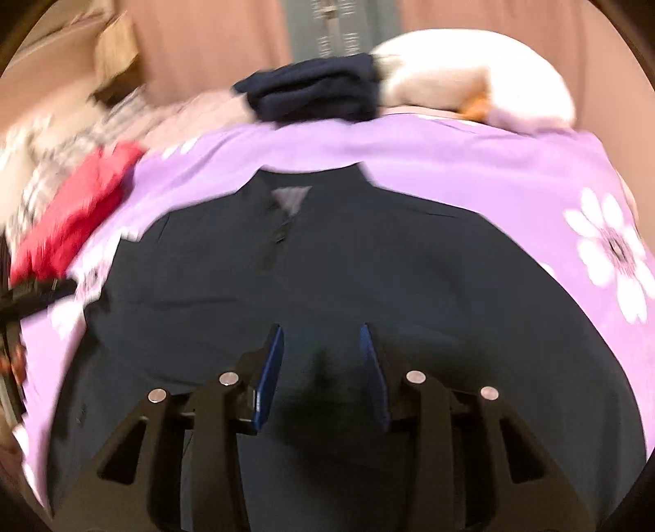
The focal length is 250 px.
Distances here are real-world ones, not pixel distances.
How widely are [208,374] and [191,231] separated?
0.220 metres

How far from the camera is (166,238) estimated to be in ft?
1.049

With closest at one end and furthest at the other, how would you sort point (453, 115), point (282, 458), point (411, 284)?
1. point (282, 458)
2. point (411, 284)
3. point (453, 115)

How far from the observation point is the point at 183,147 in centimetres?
50.0

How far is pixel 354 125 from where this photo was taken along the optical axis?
41.7 centimetres

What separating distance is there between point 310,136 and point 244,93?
0.695ft

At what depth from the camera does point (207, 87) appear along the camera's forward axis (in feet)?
3.266

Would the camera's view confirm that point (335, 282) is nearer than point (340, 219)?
Yes

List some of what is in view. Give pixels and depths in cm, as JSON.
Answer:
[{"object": "purple flowered bedspread", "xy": [471, 172], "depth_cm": 34.7}, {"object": "white plush toy", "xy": [471, 82], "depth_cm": 33.9}, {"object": "folded dark garment", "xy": [315, 90], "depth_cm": 37.4}]

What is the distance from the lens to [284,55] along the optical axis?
0.843 metres

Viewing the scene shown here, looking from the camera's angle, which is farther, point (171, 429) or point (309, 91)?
point (309, 91)

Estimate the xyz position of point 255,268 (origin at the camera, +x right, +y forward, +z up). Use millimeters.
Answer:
(-69, 246, -3)

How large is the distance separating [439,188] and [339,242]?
20.0cm

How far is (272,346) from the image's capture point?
0.317 ft

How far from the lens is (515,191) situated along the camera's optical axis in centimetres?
30.7

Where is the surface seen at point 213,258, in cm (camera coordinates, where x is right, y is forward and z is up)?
(-12.9, 27.0, 0.9)

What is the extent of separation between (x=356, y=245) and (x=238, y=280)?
0.396 ft

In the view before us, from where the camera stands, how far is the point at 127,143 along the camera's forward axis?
0.531m
